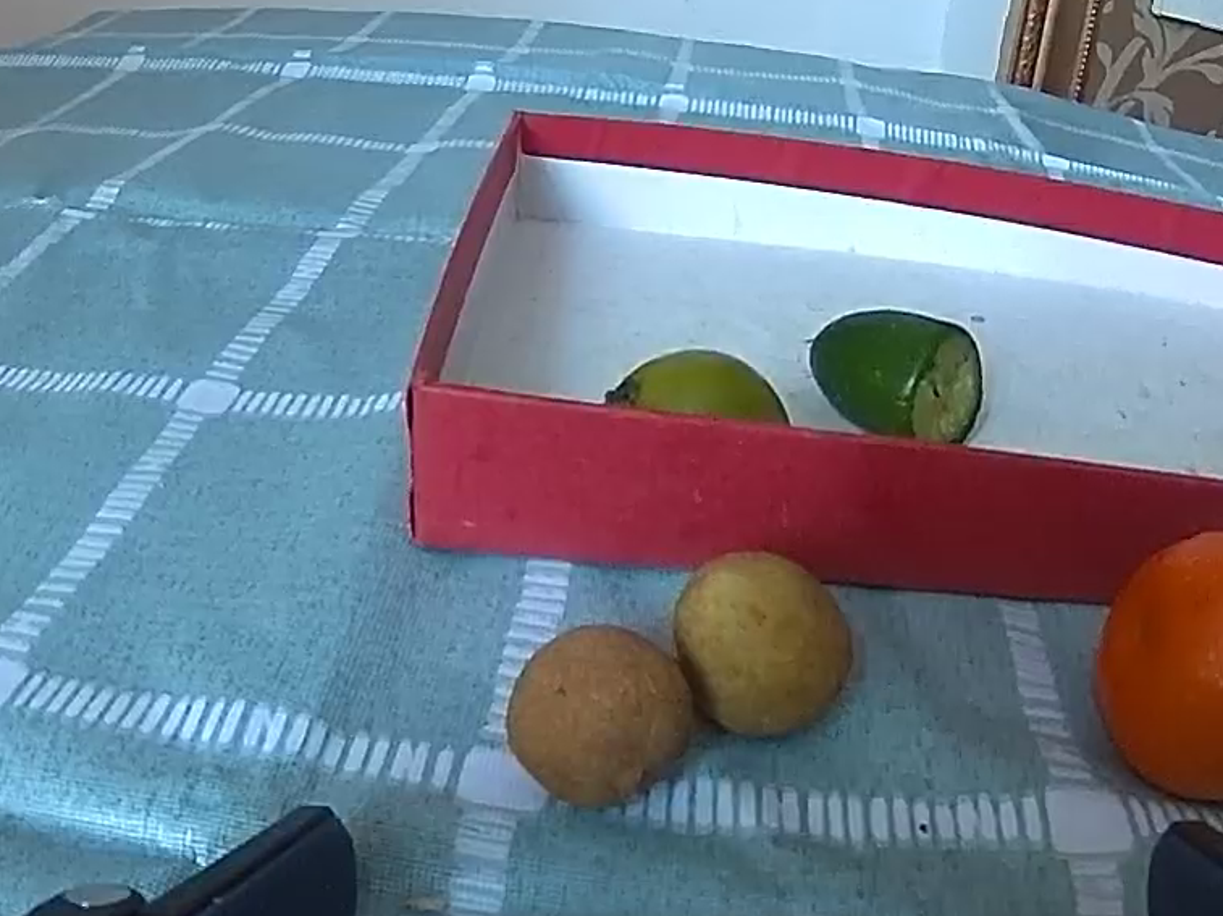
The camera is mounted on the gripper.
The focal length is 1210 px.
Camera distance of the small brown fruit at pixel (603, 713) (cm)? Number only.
16.1
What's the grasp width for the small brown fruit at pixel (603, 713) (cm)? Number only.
2.6
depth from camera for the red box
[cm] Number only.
37.7
